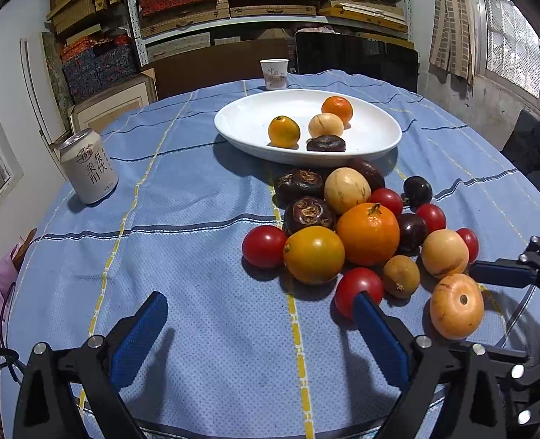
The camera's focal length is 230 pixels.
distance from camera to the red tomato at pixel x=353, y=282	0.121 meters.
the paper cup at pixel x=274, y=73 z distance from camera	0.482 meters.
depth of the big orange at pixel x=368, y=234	0.135 meters.
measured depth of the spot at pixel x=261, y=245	0.144 meters.
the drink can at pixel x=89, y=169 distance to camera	0.206 meters.
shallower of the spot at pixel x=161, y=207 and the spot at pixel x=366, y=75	The spot at pixel x=161, y=207.
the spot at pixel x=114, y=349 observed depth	0.057 meters.
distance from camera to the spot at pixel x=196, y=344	0.118 meters.
